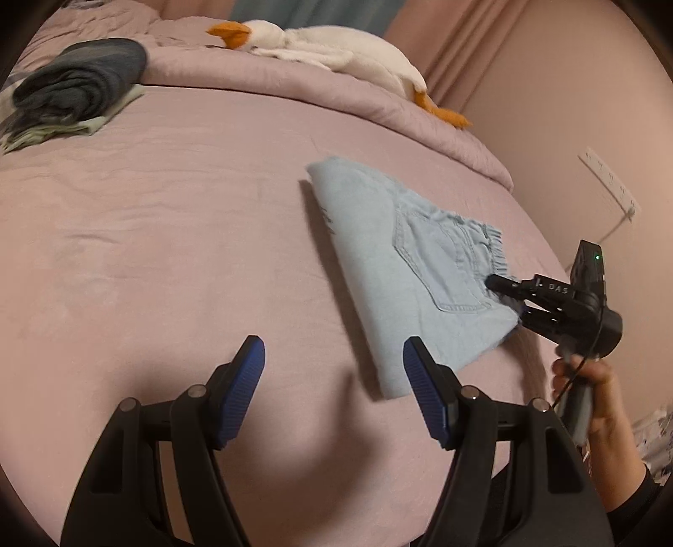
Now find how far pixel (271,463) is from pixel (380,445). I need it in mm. 70
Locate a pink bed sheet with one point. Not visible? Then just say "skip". (168,252)
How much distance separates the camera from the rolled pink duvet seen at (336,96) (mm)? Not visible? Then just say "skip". 460
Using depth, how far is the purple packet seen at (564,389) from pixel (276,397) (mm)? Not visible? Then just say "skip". skip
